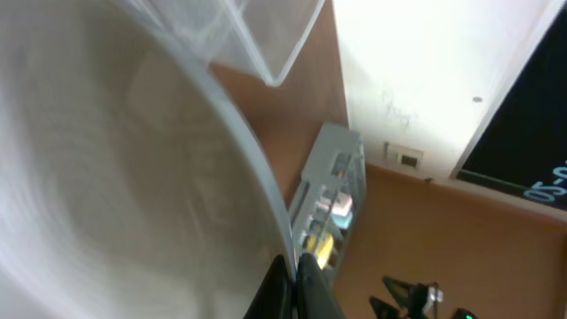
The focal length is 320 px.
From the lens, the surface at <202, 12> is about 30.9 centimeters away.
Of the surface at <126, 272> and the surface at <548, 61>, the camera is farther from the surface at <548, 61>.
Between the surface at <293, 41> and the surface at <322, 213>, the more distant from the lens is the surface at <322, 213>.
